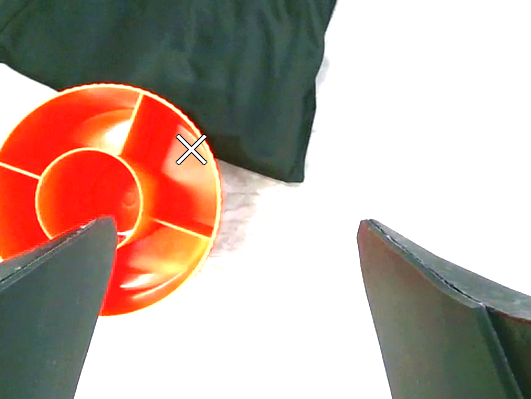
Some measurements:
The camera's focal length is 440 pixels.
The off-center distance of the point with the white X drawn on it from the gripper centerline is 0.040 m to the left.
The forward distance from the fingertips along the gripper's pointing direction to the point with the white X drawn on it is 0.150 m.
